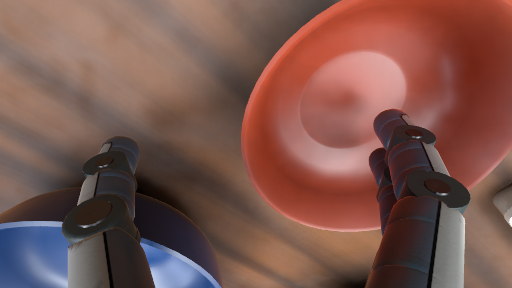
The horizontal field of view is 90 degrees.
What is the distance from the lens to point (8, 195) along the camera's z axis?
0.550ft

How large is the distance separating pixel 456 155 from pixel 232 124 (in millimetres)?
110

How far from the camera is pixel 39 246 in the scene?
0.17m

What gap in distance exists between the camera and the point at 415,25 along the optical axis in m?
0.10

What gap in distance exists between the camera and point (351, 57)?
4.59 inches

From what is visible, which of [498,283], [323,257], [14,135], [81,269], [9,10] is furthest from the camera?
[498,283]

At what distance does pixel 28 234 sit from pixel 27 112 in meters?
0.08

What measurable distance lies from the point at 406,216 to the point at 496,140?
0.263ft

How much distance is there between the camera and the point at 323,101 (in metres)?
0.13

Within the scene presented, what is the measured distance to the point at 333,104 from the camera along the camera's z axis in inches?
5.10

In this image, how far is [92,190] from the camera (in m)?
0.09

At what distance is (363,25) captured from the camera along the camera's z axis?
10.4 centimetres

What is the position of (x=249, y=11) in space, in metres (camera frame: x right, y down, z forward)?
(-0.003, -0.057, 0.111)

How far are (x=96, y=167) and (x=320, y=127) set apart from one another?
0.340 ft

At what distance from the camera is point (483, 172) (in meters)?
0.11

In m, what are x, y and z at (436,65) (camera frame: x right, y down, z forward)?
(0.080, -0.035, 0.114)

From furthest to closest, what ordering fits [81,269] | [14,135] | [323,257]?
[323,257], [14,135], [81,269]

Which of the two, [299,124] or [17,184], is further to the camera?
[17,184]

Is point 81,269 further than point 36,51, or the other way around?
point 36,51

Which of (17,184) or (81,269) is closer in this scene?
(81,269)

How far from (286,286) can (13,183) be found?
224 mm

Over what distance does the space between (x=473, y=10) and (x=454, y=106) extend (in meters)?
0.05

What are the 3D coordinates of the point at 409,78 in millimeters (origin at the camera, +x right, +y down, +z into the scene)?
(73, -31, 122)
